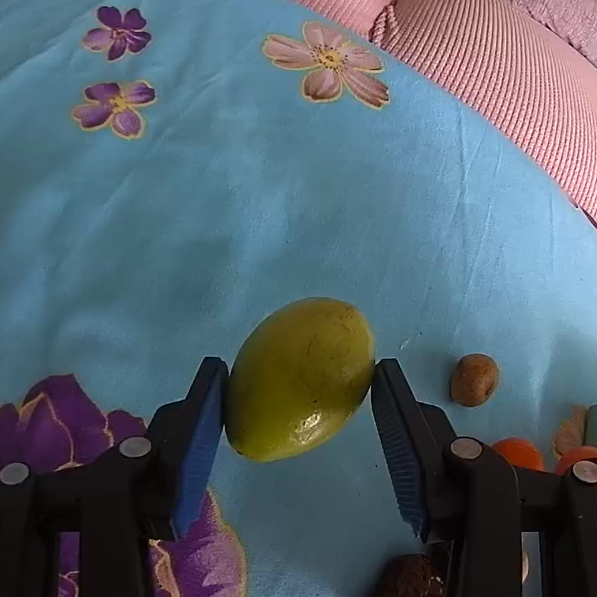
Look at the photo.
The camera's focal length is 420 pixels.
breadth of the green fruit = 35 millimeters
